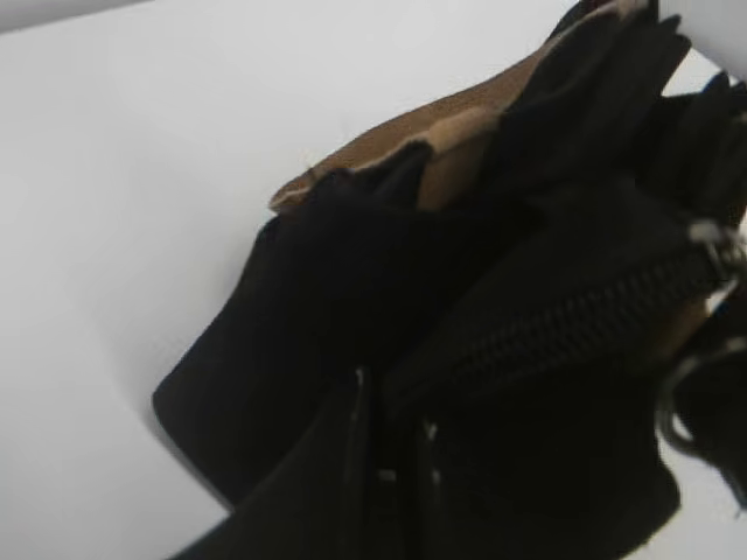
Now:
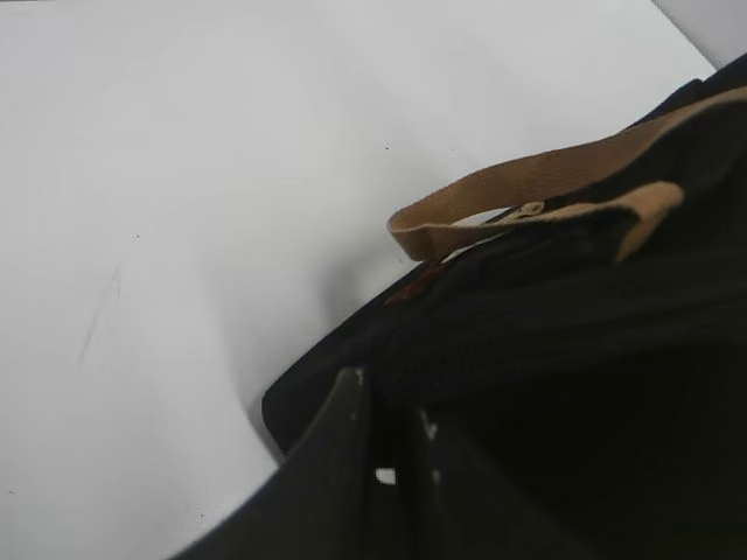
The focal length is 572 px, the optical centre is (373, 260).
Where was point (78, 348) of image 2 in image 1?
out of view
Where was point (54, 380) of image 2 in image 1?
out of view
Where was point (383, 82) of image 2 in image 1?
[239, 73]
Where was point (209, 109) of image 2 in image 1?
[42, 142]
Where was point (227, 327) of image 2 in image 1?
[93, 374]
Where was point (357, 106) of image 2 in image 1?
[214, 105]
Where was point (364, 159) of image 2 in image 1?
[229, 158]
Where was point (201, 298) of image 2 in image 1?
[58, 350]
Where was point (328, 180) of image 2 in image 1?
[191, 190]
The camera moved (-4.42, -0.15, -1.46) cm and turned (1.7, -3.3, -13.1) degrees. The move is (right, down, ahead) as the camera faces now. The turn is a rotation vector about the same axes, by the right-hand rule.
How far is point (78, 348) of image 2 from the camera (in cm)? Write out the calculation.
Match in image 1: out of view, so can't triangulate
Depth by eye ≈ 23.0 cm
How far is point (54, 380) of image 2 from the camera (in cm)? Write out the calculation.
Match in image 1: out of view, so can't triangulate
Depth by eye ≈ 22.1 cm
